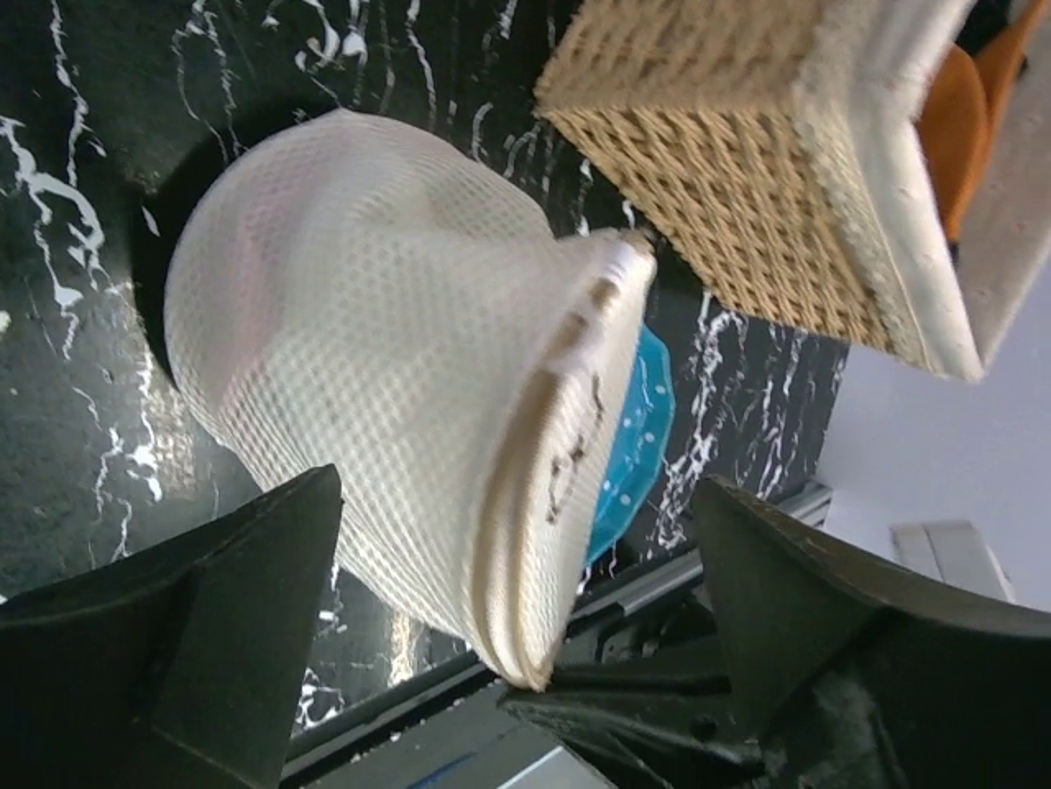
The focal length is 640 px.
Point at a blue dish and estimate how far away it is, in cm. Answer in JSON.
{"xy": [636, 459], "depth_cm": 46.7}
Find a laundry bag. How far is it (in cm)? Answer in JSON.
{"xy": [381, 316], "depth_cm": 19.0}
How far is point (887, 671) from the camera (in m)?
0.070
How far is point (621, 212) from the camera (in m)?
0.393
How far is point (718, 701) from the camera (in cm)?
22.4
